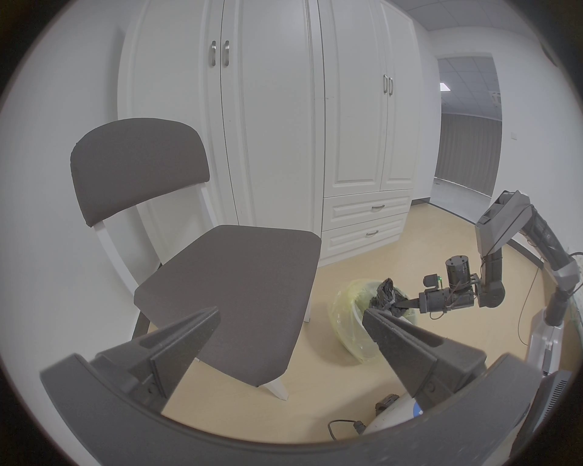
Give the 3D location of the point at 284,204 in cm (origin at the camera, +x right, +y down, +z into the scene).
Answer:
(-2.8, -12.9, 67.9)

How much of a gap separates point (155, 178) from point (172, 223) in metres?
0.293

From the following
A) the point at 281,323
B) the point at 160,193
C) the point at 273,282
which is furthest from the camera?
the point at 160,193

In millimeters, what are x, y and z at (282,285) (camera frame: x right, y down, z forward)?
(-16, 95, 281)

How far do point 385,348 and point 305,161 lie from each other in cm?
66.3

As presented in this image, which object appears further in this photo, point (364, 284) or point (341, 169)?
point (341, 169)

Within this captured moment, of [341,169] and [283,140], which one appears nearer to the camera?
[283,140]

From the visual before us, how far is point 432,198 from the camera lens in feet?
6.784

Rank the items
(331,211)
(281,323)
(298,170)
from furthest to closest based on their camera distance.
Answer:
(331,211) > (298,170) > (281,323)

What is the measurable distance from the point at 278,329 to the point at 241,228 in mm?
355

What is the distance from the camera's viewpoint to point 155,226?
0.510 m

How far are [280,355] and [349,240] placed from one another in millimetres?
852

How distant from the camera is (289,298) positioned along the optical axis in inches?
10.05

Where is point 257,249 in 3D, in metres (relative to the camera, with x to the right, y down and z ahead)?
(-0.085, 0.039, 0.386)

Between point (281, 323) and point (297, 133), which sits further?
point (297, 133)

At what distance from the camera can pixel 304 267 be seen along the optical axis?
324mm

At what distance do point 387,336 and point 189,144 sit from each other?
57.1 centimetres

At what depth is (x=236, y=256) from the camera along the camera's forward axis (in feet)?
1.184

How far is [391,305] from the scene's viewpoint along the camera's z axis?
374 millimetres

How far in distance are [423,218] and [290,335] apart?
2146 millimetres

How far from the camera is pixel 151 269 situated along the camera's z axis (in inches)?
28.34

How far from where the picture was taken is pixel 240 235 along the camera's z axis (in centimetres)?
45.4

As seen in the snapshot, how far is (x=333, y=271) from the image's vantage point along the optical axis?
3.034 feet
